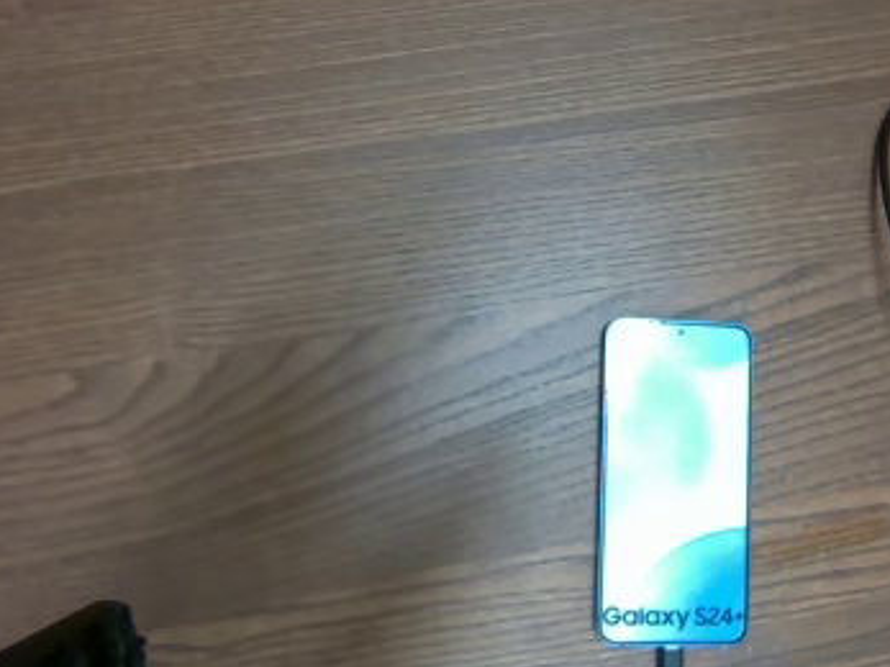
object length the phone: 0.16 m.
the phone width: 0.07 m.
